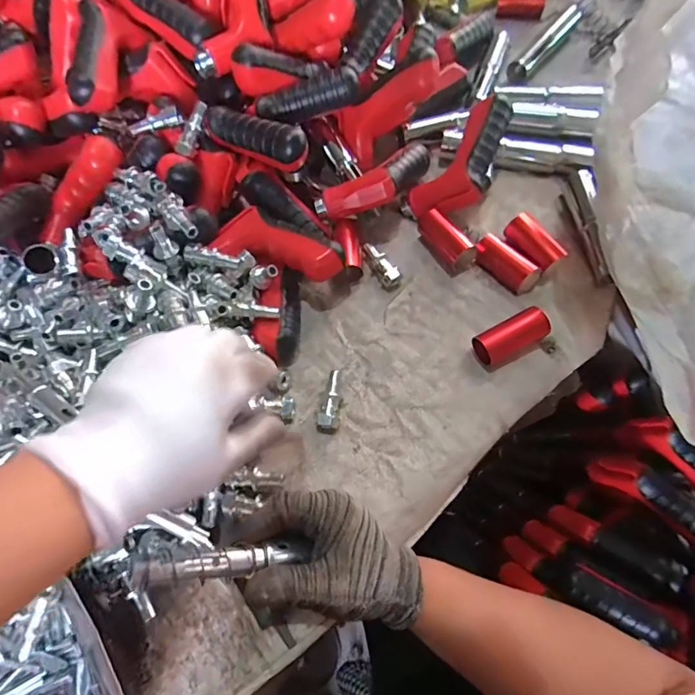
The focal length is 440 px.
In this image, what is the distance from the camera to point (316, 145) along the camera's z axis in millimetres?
506

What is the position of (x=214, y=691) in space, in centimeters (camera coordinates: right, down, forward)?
(-9.8, 25.3, 30.8)

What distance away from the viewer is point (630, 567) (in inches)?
18.89

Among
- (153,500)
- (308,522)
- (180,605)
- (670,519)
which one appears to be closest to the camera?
(153,500)

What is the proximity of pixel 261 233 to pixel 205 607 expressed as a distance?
32.5cm

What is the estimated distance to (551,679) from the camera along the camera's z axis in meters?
0.30

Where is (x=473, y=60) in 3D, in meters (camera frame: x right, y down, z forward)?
(0.155, -0.356, 0.575)

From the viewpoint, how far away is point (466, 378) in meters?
0.40

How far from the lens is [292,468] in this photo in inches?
14.83

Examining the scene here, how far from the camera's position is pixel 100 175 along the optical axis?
0.44 meters

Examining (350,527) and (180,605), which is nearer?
(350,527)

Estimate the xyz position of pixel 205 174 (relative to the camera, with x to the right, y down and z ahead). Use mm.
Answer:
(-144, -173, 446)

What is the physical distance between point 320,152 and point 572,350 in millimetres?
338

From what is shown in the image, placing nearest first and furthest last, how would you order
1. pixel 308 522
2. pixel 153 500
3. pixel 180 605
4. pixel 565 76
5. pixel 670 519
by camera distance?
pixel 153 500
pixel 308 522
pixel 180 605
pixel 670 519
pixel 565 76

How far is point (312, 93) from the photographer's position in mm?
448

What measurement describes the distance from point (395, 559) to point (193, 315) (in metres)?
0.25

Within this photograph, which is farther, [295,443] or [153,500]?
[295,443]

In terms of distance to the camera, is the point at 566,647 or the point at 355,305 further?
the point at 355,305

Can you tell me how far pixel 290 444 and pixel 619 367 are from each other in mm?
429

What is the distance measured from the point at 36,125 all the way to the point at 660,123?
57.6 centimetres

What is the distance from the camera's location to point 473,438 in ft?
1.25

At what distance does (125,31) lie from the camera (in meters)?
0.45

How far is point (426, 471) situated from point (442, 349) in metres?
0.12
